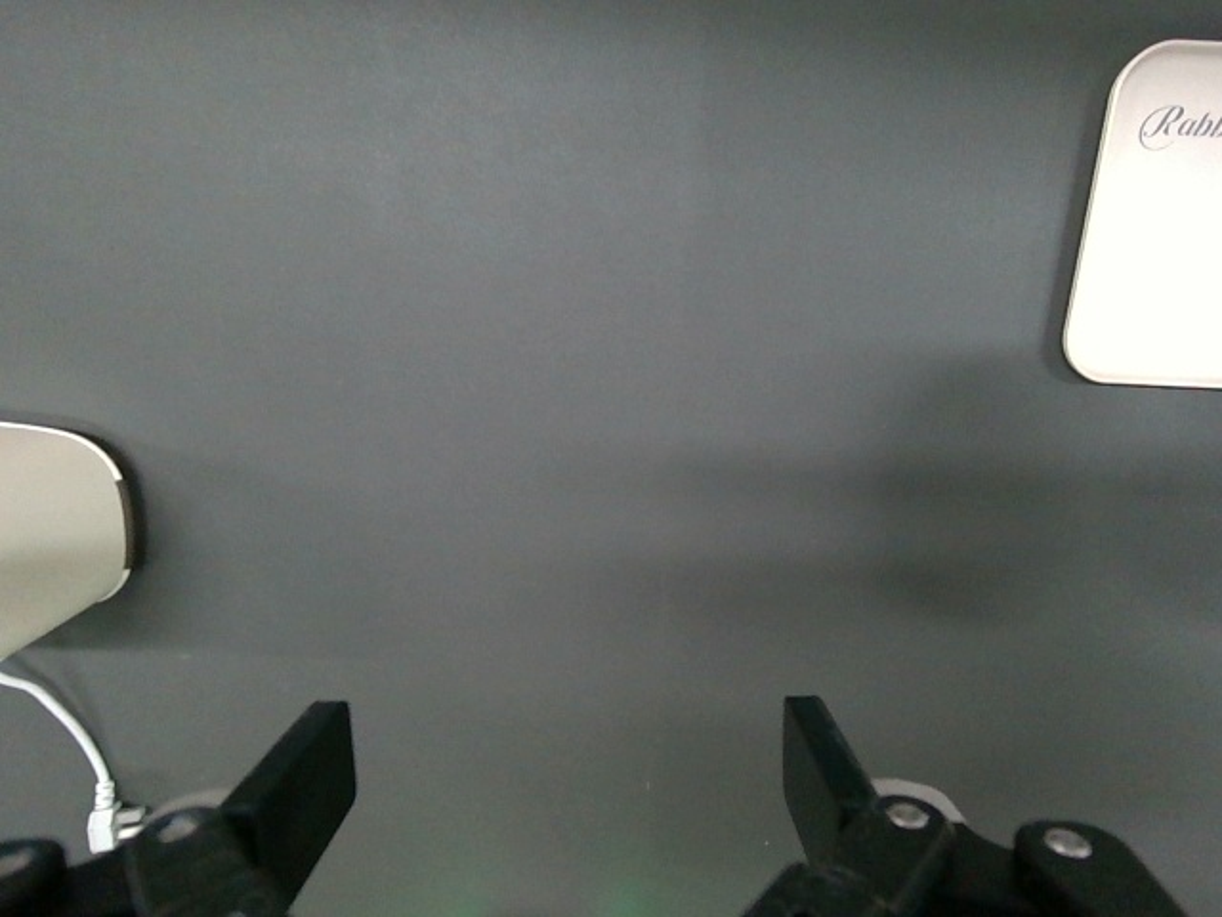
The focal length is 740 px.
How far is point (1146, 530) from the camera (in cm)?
56.4
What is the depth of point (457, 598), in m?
0.577
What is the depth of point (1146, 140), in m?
0.492
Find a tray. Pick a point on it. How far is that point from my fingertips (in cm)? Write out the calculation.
Where the fingertips would meet: at (570, 746), depth: about 16.4 cm
Tray: at (1156, 218), depth: about 50.4 cm
Forward = object depth - fingertip depth = 50.4 - 16.4 = 34.0 cm
Right of the fingertips: about 38.1 cm
Down from the fingertips: about -23.3 cm
Straight-line distance = sqrt(forward^2 + right^2 + down^2) = sqrt(34.0^2 + 38.1^2 + (-23.3)^2) = 56.1 cm
